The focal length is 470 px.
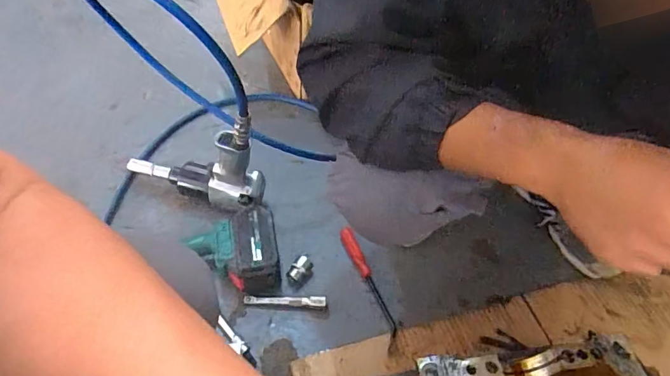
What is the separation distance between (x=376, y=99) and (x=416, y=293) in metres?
0.399

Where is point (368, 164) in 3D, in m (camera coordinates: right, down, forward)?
(0.033, -0.023, 0.464)

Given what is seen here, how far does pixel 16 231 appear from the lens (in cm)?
24.9

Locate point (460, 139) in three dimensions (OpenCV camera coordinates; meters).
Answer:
(0.107, -0.041, 0.401)

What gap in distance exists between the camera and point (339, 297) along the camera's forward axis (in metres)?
0.750

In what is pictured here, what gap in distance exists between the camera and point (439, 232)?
810mm

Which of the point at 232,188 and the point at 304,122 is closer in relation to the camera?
the point at 232,188

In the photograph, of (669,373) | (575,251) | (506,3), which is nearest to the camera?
(506,3)

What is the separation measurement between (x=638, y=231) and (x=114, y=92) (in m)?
1.002

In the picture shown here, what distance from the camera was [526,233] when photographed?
834 millimetres

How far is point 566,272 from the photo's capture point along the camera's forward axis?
2.628 ft

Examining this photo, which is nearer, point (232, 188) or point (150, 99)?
point (232, 188)

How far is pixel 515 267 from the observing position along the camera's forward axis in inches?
31.79

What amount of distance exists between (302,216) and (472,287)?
1.031ft

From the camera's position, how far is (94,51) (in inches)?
40.06

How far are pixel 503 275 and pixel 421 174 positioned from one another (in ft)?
1.416

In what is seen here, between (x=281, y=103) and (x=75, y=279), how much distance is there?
0.808 metres

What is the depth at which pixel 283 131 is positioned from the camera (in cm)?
96.6

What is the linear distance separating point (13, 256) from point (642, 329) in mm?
853

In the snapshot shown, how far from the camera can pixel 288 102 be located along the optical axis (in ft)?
3.349

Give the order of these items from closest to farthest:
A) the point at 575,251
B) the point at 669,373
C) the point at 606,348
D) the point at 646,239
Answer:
the point at 646,239, the point at 606,348, the point at 669,373, the point at 575,251

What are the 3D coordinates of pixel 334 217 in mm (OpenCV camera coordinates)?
(-1, 53, 853)

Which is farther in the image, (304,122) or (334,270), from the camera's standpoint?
(304,122)
